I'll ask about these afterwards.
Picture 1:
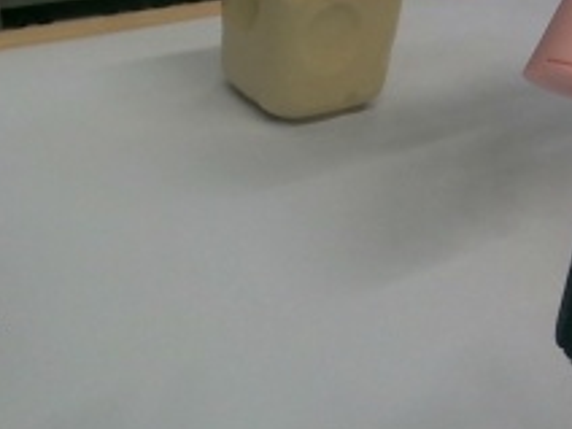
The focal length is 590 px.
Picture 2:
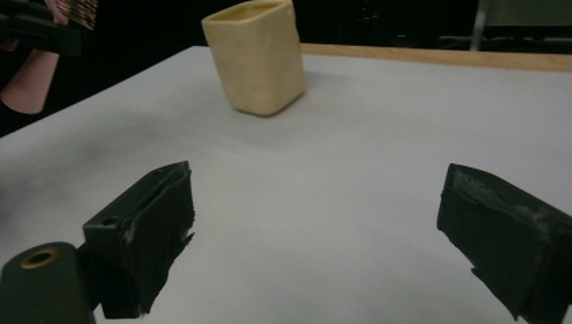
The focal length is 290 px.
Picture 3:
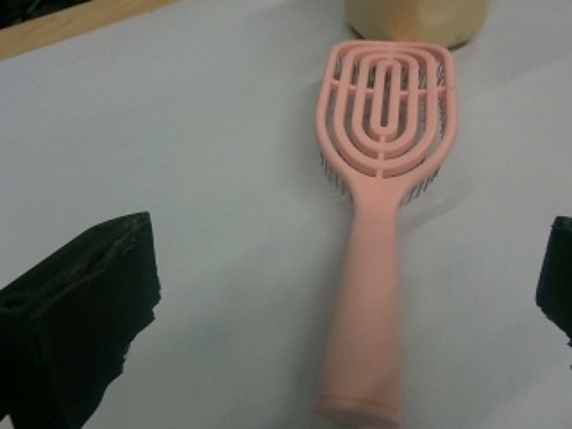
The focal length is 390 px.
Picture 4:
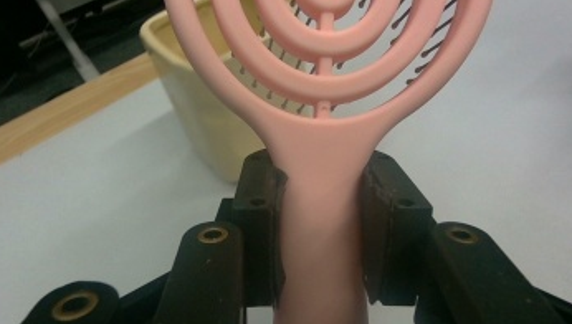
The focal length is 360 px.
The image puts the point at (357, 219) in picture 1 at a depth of 10.7 inches.
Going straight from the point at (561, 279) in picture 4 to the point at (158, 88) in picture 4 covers 14.5 inches.
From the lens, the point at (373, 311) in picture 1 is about 8.9 inches away.
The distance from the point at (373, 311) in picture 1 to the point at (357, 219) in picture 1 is 2.2 inches.
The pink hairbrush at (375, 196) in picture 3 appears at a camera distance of 7.2 inches.
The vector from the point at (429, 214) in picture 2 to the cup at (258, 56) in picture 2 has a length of 8.5 inches.
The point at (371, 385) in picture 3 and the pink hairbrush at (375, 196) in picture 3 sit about 3.4 inches from each other.
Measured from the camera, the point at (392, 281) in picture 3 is 6.2 inches away.
